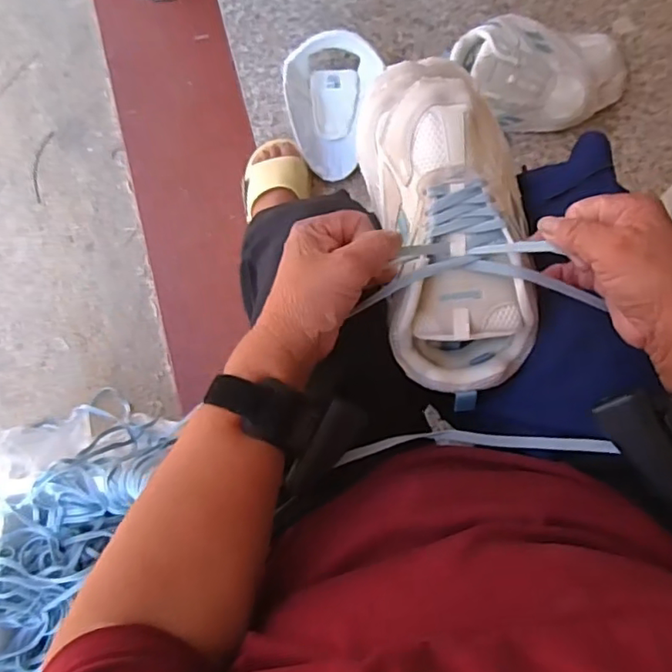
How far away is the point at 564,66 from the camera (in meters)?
0.842

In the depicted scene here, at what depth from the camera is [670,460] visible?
321 mm

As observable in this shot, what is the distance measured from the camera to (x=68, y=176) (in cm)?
98.7

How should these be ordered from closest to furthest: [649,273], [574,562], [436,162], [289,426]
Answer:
[574,562]
[649,273]
[289,426]
[436,162]

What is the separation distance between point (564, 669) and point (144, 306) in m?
0.822

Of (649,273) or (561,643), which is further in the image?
(649,273)

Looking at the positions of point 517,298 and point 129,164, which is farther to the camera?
point 129,164

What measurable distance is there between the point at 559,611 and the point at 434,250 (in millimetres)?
241

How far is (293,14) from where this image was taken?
986mm

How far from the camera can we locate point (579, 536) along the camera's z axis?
0.990ft

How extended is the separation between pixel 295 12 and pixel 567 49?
450 millimetres

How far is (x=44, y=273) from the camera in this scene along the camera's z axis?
978mm

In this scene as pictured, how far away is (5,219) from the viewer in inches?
39.35

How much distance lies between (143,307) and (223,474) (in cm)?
66.1

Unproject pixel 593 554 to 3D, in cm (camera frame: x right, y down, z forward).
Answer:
(13.4, 11.4, 29.0)

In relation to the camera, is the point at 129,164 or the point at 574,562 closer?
the point at 574,562

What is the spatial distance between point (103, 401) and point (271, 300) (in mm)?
663

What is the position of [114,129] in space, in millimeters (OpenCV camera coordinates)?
(-376, -350, 982)

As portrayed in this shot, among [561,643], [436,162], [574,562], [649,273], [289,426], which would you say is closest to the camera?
[561,643]

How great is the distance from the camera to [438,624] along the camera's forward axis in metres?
0.251

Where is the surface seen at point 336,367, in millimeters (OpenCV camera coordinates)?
(0, 23, 403)

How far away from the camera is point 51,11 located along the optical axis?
3.363 feet

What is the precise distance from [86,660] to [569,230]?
34.8 cm
